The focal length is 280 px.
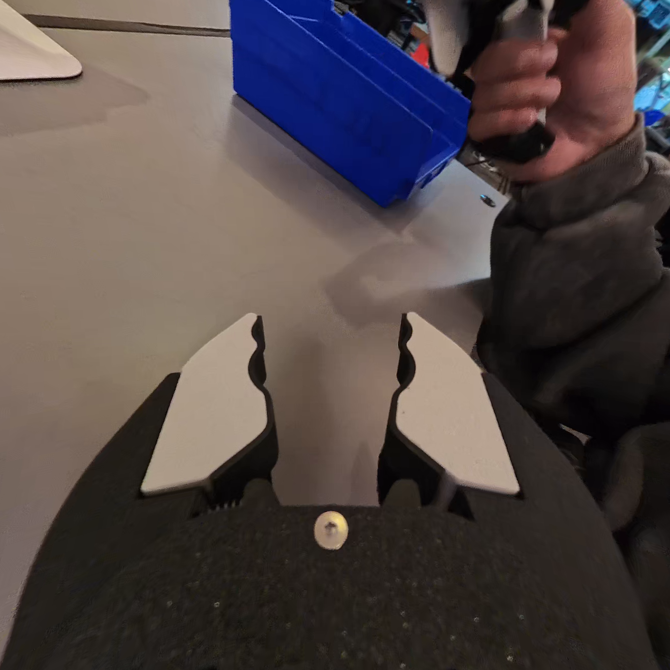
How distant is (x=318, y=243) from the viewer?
0.29 m

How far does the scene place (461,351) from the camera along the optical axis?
99 millimetres

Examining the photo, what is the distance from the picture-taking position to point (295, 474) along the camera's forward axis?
0.569 feet

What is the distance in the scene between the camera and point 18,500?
0.13 m

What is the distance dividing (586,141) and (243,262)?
28.5 cm

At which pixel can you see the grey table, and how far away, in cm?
[145, 235], 22.0 cm

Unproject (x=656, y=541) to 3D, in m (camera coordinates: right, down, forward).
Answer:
(0.238, 0.153, 0.208)

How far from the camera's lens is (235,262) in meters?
0.24

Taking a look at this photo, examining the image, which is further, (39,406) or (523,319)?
(523,319)

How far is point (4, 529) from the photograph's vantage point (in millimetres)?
121

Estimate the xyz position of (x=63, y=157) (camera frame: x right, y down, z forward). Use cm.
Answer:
(-22.2, -14.5, 22.9)

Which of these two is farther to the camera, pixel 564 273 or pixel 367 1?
pixel 367 1

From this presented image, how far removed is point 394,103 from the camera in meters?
0.28

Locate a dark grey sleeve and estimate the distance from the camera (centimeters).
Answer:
(580, 290), 26.8 centimeters

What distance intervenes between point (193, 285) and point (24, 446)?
127 millimetres

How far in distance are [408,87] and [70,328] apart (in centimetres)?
52.8

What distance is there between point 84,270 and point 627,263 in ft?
1.41

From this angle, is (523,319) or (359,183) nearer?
(523,319)

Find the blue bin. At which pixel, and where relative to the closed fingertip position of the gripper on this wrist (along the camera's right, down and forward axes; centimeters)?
(337, 105), offset (0.4, -24.9, 17.4)

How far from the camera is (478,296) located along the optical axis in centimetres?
34.8
